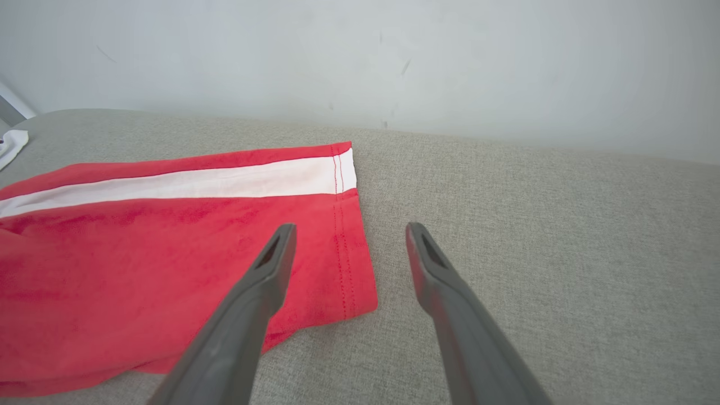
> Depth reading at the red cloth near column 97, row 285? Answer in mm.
163
